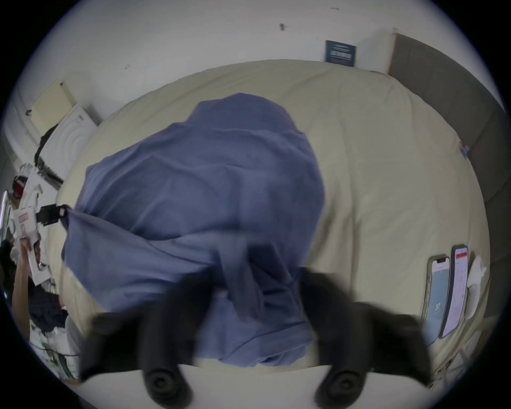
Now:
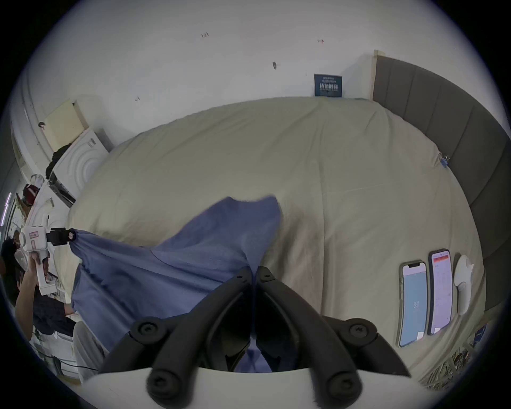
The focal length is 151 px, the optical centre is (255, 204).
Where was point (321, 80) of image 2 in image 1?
[333, 47]
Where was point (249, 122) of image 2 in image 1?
[250, 77]
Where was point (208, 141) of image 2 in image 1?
[201, 97]
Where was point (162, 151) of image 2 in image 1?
[148, 114]
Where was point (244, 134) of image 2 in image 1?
[245, 88]
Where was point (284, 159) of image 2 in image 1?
[296, 113]
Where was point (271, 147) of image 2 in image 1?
[278, 101]
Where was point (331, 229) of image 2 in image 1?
[361, 206]
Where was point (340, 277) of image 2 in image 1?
[371, 273]
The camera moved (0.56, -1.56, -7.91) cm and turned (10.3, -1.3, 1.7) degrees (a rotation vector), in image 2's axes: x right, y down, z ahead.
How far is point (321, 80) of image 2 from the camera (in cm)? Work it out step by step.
Match in image 1: (333, 47)
Lens distortion: too large to triangulate
Estimated depth ≈ 63.0 cm
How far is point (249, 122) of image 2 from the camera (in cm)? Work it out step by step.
Match in image 1: (250, 77)
Lens distortion: too large to triangulate
Estimated depth ≈ 49.4 cm
